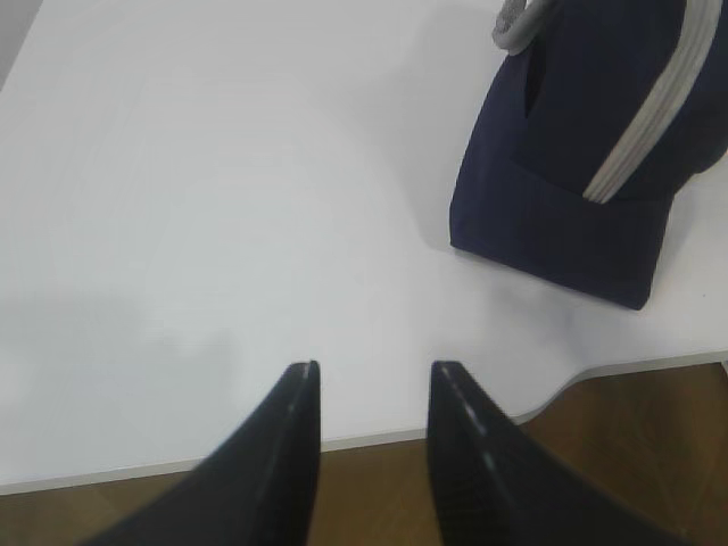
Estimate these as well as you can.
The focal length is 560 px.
Operator: is the gripper right of the bag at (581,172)
1) No
2) Yes
Robot: 1)
Operator: how much further does the gripper need to advance to be level with the bag
1) 119 mm
2) 192 mm
Robot: 2)
Operator: vertical offset of the bag from the tool axis in the tool frame? (in millimetres)
Robot: 8 mm up
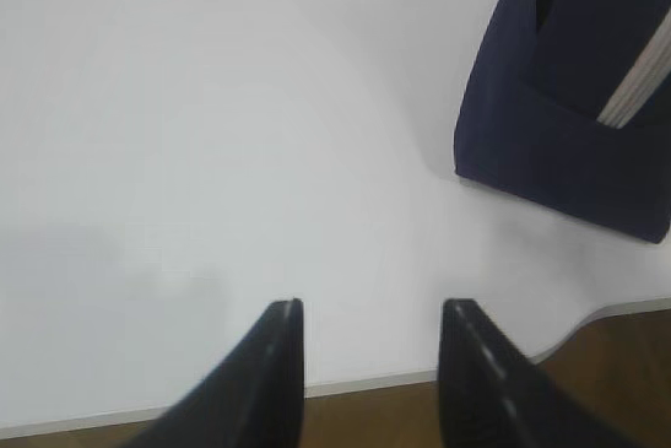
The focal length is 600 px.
Operator: is the gripper right of the notch at (580,328)
1) No
2) Yes
Robot: 1)
Operator: how much further does the gripper need to advance to be level with the notch at (580,328)
1) 195 mm
2) 101 mm
Robot: 1)
